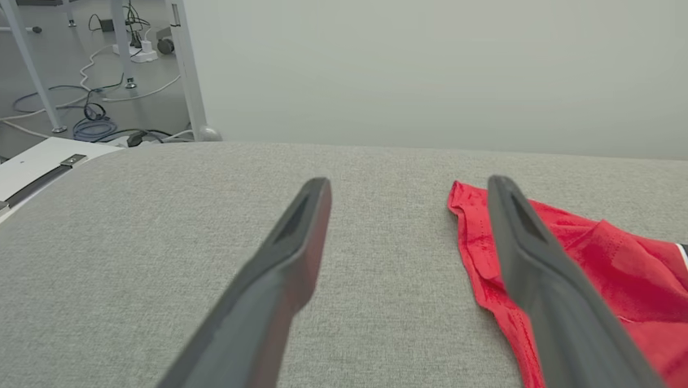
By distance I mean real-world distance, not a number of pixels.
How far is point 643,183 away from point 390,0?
1.369 feet

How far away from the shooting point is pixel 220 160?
1.434 feet

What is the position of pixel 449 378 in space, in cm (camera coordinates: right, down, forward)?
(6.1, 10.6, 23.0)

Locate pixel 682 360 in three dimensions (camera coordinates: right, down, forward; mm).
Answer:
(190, 95, 204)

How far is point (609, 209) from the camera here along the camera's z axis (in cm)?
34.6

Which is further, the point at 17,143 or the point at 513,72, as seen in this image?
the point at 17,143

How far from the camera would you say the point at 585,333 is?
0.200ft

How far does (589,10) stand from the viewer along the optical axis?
1.752ft

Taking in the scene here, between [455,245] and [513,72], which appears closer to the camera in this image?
[455,245]

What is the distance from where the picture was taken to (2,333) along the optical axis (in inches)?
10.77

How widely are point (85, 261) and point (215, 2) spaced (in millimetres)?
446

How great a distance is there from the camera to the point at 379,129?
2.304 ft

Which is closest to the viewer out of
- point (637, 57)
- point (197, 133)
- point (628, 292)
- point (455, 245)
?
point (628, 292)

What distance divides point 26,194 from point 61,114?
777mm

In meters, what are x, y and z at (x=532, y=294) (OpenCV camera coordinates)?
(0.037, 0.020, 0.075)

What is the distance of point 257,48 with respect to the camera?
64.3cm

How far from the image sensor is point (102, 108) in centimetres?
134.5

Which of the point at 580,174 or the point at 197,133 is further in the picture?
the point at 197,133

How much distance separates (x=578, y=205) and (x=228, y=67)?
565mm

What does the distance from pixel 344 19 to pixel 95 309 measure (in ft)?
1.610

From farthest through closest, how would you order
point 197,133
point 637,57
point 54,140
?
point 54,140 → point 197,133 → point 637,57

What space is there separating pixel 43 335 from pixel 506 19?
24.74 inches

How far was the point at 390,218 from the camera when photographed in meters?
0.341
